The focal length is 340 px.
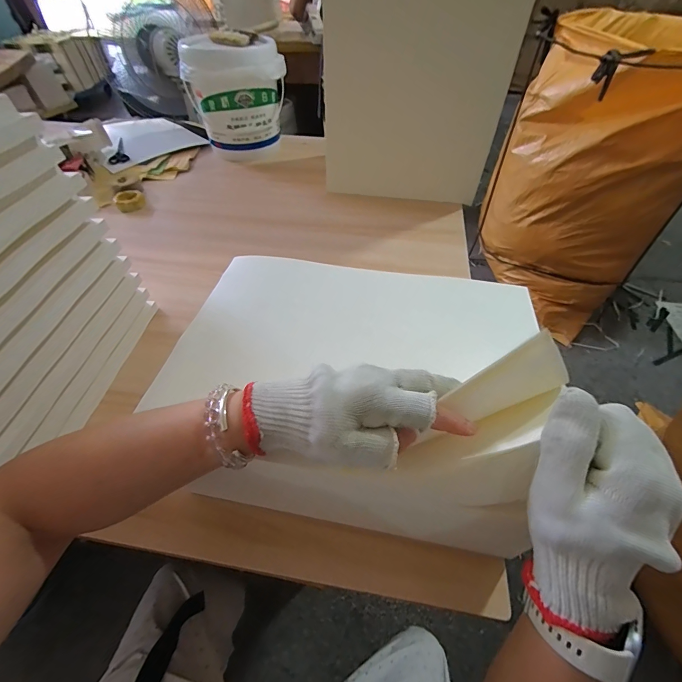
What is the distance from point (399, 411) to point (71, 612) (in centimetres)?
122.2

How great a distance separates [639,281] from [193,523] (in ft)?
7.56

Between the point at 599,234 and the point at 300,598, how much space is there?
1.68 m

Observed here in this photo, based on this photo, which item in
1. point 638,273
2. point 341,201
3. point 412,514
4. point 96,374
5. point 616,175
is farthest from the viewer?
point 638,273

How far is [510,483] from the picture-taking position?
0.24m

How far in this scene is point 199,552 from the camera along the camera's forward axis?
1.270 feet

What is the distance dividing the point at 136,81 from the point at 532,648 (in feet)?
8.63

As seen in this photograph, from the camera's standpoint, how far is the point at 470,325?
0.40m

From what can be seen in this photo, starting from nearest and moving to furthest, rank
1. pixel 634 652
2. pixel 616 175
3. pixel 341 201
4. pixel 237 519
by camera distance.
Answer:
1. pixel 634 652
2. pixel 237 519
3. pixel 341 201
4. pixel 616 175

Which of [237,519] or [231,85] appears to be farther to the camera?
[231,85]

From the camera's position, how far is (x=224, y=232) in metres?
0.80

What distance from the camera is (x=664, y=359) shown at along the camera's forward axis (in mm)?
1491

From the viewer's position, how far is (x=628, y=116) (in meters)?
1.17

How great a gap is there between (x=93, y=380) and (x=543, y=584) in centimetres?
56.6

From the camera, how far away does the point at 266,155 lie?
104.3 centimetres

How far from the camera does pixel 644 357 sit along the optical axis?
149.9cm

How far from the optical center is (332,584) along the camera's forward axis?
36.3cm

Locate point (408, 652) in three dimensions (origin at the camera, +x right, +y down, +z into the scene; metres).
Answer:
(0.113, 0.524, 0.565)

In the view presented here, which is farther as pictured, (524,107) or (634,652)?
(524,107)

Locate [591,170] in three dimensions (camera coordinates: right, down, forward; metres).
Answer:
(0.910, -0.618, 1.255)

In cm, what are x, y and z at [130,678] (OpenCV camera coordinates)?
(-28.3, 45.3, 44.9)

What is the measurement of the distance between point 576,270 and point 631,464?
5.164ft
